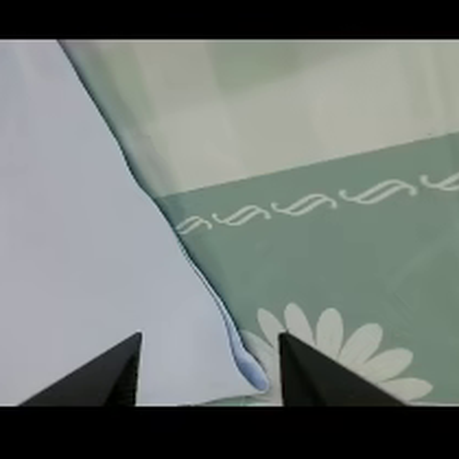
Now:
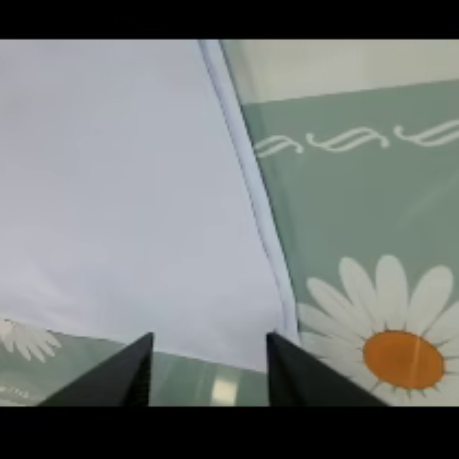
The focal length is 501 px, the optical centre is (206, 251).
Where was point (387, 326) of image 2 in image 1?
hidden
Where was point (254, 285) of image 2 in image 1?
[198, 340]
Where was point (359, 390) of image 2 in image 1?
on the gripper
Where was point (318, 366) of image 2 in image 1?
on the gripper
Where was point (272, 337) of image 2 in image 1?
on the gripper
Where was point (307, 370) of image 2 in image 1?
on the gripper
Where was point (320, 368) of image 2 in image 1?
on the gripper
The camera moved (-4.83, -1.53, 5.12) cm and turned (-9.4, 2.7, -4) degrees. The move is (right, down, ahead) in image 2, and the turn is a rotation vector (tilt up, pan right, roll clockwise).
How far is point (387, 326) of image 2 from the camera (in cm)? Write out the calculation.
Match in image 1: hidden, so can't triangulate
Depth by eye ≈ 24.2 cm
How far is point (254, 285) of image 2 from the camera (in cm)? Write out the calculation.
Match in image 1: (198, 340)
Lens distortion: small
Corrected for the turn = (198, 340) rotated by (9.4, -2.7, 4) degrees = (171, 255)
Disparity in x = 171 - 254 = -83 px
Pixels from centre = 171 - 206 = -35 px
Depth = (focal length · move right - pixels from centre · move ahead) / disparity = (501 · (-4.83) - (-35) · 5.12) / (-83) = (-2419.83 - (-179.2)) / (-83) = -2240.63 / (-83) = 27.0 cm
